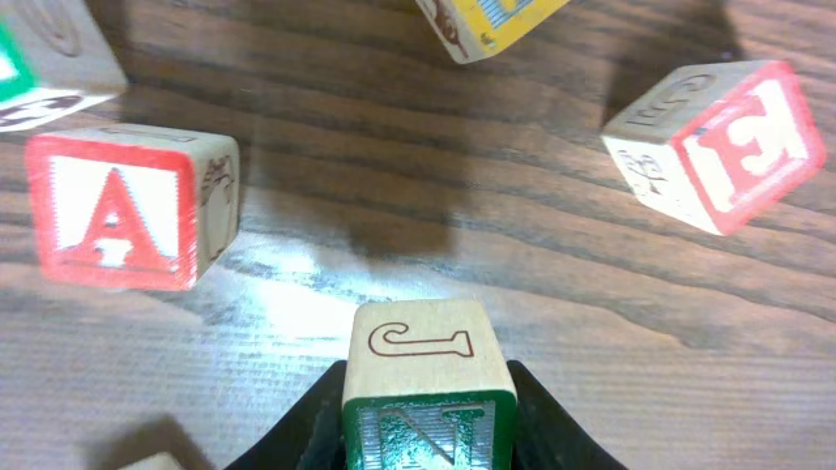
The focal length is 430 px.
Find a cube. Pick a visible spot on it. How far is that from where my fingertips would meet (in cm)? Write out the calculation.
Where the fingertips would meet: pixel (417, 385), depth ≈ 9.5 cm
Cube: pixel (715, 145), depth ≈ 9.5 cm
Forward = object depth - fingertip depth = 9.5 - 9.5 = 0.0 cm
Right of the fingertips ≈ 6.7 cm
Down from the fingertips ≈ -5.4 cm
Distance = sqrt(forward^2 + right^2 + down^2) = sqrt(0.0^2 + 6.7^2 + (-5.4)^2) = 8.6 cm
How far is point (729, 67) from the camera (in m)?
0.100
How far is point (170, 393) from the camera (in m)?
0.133
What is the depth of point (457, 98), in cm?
11.5
